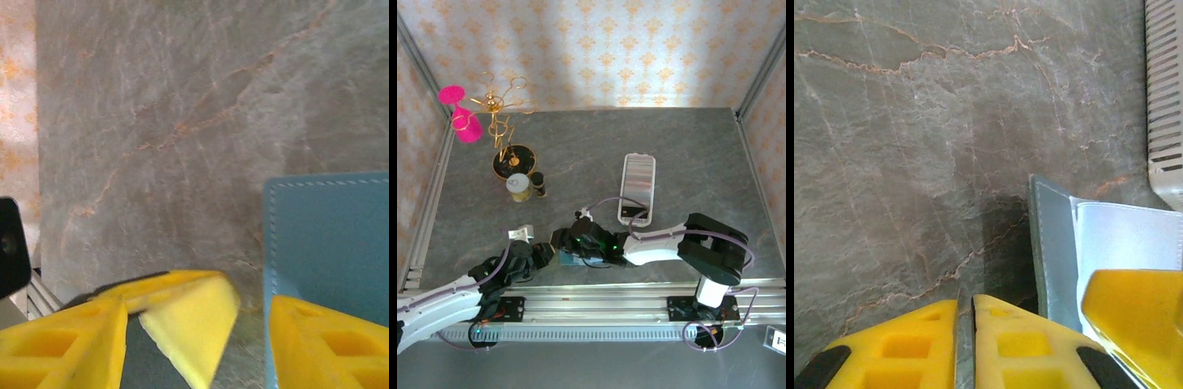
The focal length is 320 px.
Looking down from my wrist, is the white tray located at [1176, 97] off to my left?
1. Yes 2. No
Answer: 2. No
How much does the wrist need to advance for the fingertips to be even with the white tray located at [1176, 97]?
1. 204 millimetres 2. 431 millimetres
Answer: 1. 204 millimetres
